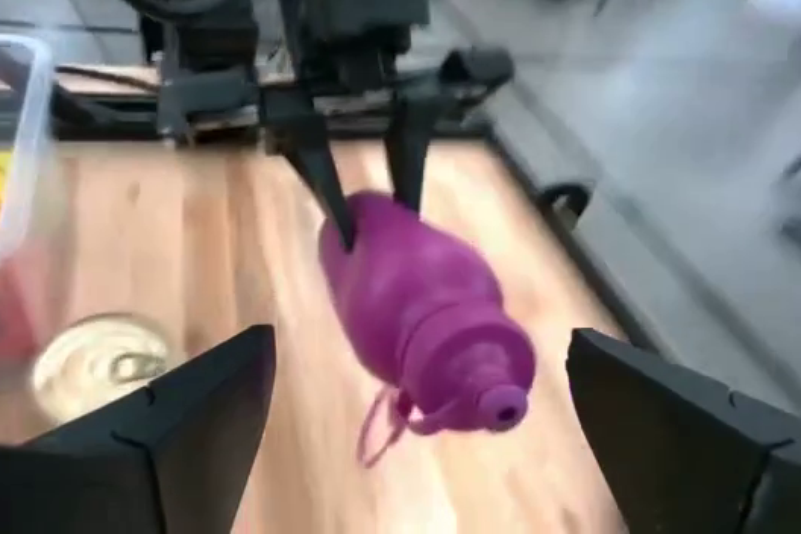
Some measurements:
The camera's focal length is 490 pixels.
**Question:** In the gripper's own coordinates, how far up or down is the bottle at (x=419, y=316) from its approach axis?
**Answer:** Move the gripper 0.031 metres down.

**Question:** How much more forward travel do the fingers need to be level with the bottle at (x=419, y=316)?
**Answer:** Around 0.078 metres to go.

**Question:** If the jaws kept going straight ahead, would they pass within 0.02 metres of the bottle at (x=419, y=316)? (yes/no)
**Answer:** No.

